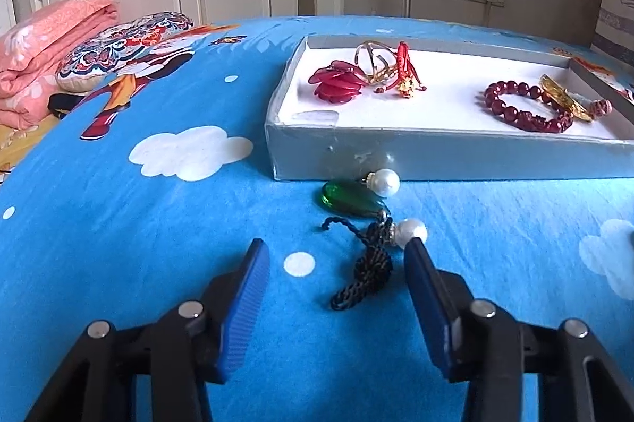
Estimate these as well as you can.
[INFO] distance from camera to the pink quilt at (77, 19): 28.8 inches
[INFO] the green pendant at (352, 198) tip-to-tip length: 1.2 inches
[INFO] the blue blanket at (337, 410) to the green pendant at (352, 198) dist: 3.7 inches
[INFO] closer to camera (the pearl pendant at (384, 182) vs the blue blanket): The blue blanket
